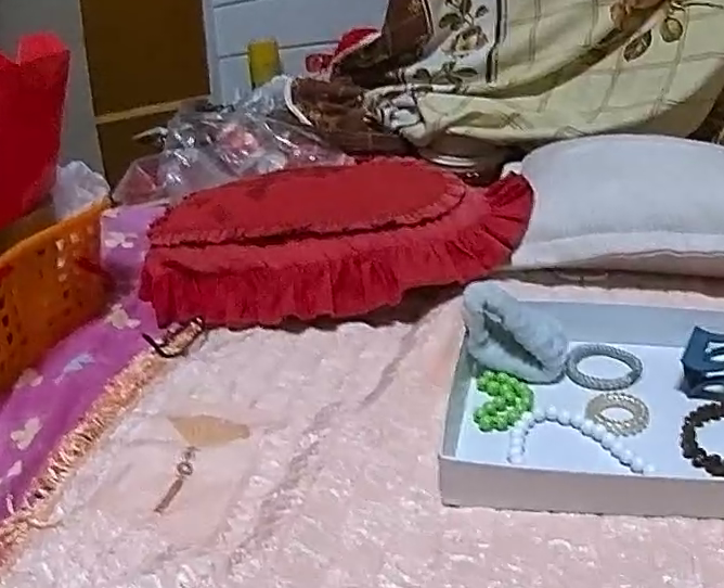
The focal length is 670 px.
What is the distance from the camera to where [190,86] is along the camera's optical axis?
4.682 feet

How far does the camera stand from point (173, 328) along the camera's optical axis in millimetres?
617

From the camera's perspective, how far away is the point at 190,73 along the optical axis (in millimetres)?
1417

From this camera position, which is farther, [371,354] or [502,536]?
[371,354]

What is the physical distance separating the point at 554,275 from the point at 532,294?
5.3 centimetres

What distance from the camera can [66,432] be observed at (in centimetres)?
47.0

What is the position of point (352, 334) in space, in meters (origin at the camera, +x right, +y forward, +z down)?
(-0.008, 0.549, 0.033)

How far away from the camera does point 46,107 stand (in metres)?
0.577

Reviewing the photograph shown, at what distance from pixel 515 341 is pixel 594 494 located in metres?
0.153

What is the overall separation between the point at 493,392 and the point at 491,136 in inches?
25.37

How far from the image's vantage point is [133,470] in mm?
412

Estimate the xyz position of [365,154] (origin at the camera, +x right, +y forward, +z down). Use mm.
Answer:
(2, 1087, -230)

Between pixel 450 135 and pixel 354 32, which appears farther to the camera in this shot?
pixel 354 32

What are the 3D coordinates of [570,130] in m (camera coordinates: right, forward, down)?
(0.305, 0.966, -0.258)

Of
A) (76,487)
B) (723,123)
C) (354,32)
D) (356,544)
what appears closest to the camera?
(356,544)

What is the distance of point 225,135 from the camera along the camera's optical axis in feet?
3.694

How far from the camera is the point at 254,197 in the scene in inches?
25.38

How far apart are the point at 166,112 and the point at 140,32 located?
0.682 feet

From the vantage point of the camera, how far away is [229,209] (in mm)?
636

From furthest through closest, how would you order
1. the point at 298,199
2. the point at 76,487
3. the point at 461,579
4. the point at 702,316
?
the point at 298,199, the point at 702,316, the point at 76,487, the point at 461,579

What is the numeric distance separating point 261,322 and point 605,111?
697mm

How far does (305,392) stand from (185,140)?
0.660m
